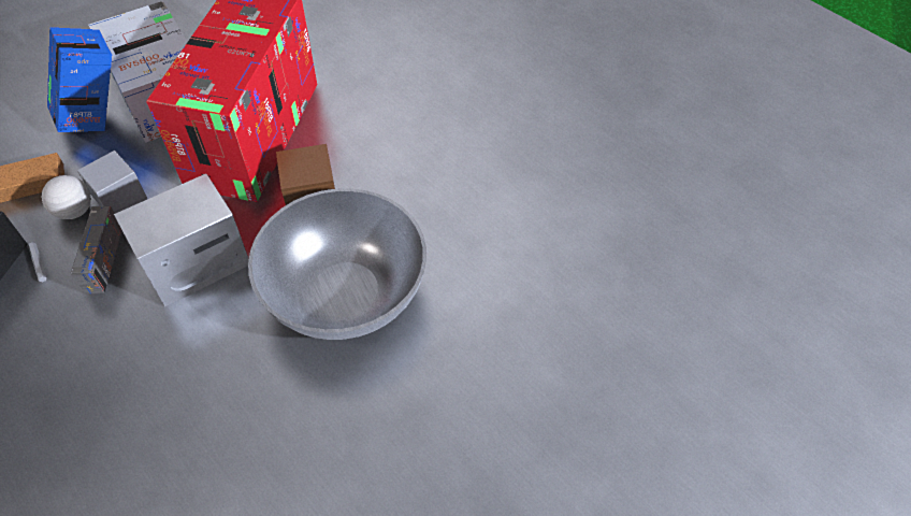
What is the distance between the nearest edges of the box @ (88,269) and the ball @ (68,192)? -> 0.019 m
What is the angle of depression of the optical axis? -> 54°
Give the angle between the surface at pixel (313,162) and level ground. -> 0°
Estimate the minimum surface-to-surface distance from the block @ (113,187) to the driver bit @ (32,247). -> 0.062 m
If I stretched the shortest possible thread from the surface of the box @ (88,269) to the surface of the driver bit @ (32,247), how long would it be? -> 0.036 m
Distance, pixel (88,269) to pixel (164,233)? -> 0.081 m
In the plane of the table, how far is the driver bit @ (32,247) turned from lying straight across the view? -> 60°
